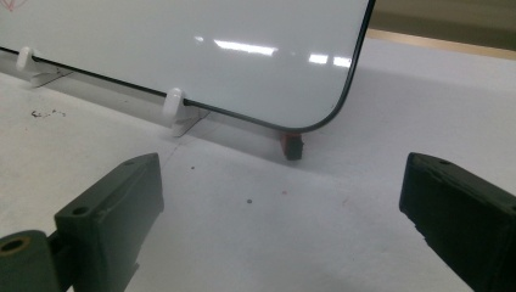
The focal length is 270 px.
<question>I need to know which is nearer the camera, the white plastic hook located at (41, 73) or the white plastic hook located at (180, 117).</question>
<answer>The white plastic hook located at (180, 117).</answer>
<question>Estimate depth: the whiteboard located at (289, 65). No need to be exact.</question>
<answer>Approx. 17 cm.</answer>
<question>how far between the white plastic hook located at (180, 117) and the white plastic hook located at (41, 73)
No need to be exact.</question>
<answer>Approx. 17 cm.</answer>
